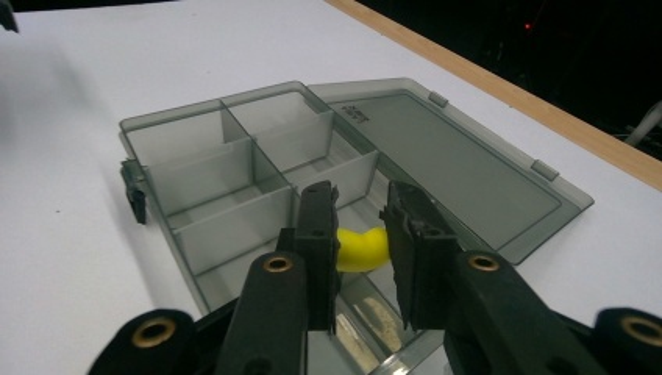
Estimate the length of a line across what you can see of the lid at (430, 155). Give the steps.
Physical span ~ 21.9 cm
Edge pixels: (324, 85), (550, 235)
Apparent span = sqrt((550 - 324)**2 + (235 - 85)**2) = 271 px
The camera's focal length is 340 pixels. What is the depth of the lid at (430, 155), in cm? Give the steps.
Distance from the camera = focal length * physical span / apparent span = 340 * 21.9 / 271 = 27.5 cm
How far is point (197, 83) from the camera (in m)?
0.325
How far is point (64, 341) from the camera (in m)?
0.157
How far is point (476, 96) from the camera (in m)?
0.368
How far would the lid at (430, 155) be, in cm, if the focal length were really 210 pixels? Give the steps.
Distance from the camera = focal length * physical span / apparent span = 210 * 21.9 / 271 = 17.0 cm
